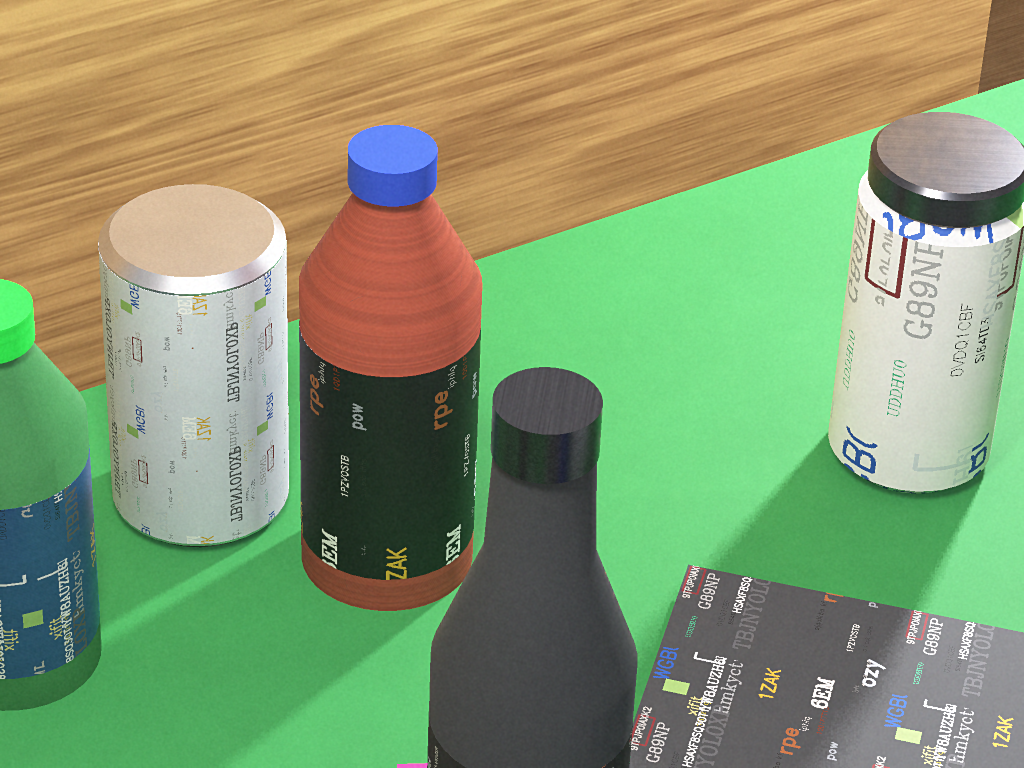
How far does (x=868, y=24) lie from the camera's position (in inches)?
59.34

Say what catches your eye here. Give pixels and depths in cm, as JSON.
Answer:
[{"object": "can", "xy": [196, 363], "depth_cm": 107.3}]

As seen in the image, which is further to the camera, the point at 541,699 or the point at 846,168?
the point at 846,168

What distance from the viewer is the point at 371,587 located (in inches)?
43.25

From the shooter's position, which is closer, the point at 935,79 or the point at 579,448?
the point at 579,448

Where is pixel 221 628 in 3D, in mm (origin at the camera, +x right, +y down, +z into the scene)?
(-104, 87, 1094)

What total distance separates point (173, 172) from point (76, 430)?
12.79 inches

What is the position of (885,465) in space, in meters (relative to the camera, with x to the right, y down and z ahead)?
(0.141, 0.031, 1.157)

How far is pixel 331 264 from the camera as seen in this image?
1.035 meters

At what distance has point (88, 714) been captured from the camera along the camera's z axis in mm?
1057

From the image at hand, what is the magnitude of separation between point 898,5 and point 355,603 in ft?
1.789

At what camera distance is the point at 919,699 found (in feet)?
3.490

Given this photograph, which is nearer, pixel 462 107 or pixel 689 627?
pixel 689 627

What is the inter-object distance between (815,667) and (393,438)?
16.9 cm

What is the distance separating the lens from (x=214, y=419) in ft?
3.574

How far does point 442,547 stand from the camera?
1.096 m

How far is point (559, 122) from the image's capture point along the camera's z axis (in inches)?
56.21

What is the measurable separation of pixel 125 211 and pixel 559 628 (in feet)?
1.003
